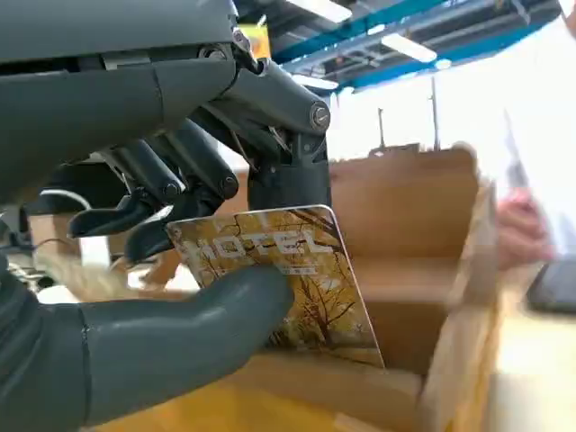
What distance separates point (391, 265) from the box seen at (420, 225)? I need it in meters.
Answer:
~0.031 m
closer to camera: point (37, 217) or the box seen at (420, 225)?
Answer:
That's the box seen at (420, 225).
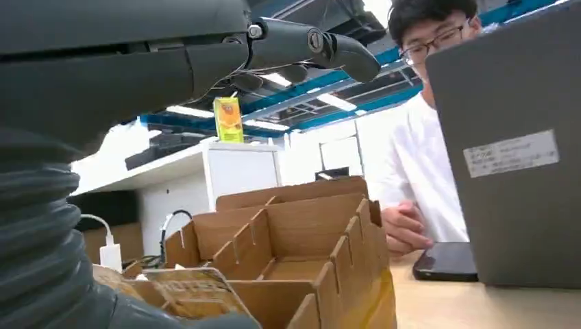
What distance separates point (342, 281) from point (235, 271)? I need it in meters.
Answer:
~0.105 m
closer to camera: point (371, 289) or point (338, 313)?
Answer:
That's point (338, 313).
